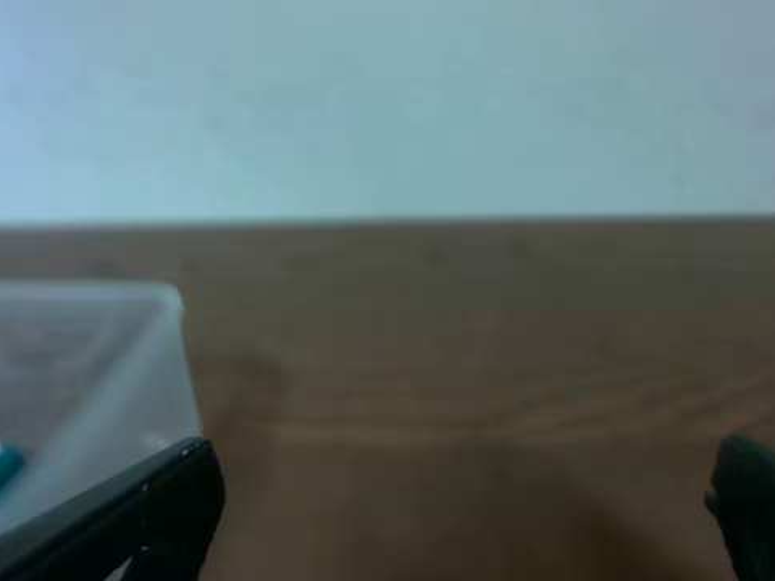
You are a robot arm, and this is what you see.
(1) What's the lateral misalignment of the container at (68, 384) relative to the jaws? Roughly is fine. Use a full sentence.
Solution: Compared with the fingertips, the container sits off to the side by 10 inches left.
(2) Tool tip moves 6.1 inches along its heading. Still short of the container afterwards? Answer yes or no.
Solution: yes
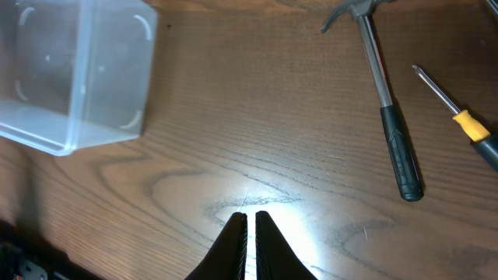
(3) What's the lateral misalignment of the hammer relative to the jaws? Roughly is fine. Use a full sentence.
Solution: Compared with the fingertips, the hammer sits off to the side by 5 inches right.
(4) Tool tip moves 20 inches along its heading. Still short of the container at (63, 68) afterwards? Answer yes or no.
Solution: no
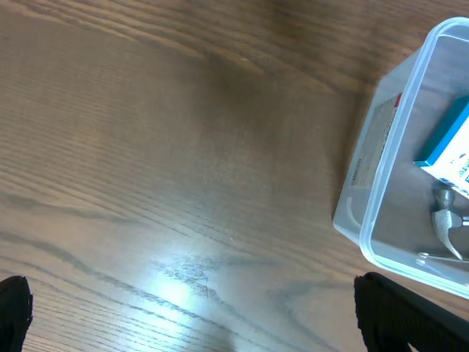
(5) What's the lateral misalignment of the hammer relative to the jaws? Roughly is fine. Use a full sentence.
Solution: Compared with the fingertips, the hammer sits off to the side by 9 inches right.
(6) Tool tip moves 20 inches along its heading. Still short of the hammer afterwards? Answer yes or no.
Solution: no
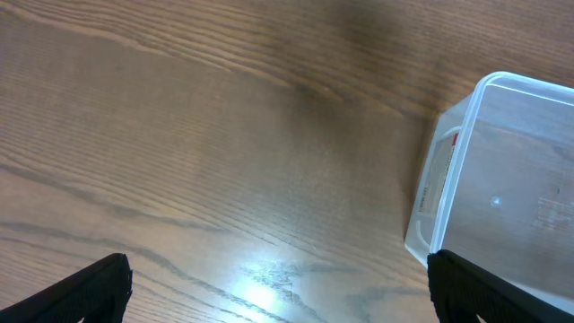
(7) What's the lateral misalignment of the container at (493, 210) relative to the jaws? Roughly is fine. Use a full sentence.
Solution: Compared with the fingertips, the container sits off to the side by 9 inches right.
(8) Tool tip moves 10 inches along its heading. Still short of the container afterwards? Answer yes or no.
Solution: no
